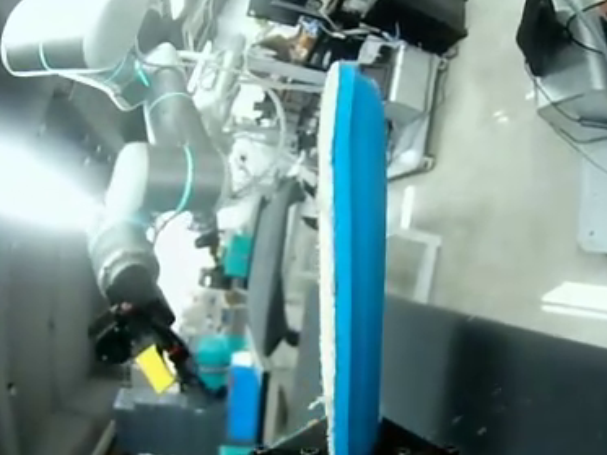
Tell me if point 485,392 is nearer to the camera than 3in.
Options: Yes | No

No

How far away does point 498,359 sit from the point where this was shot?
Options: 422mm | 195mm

195mm

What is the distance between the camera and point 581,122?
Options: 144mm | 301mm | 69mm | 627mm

627mm

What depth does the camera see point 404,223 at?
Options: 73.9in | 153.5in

73.9in

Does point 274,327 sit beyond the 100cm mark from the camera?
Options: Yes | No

Yes

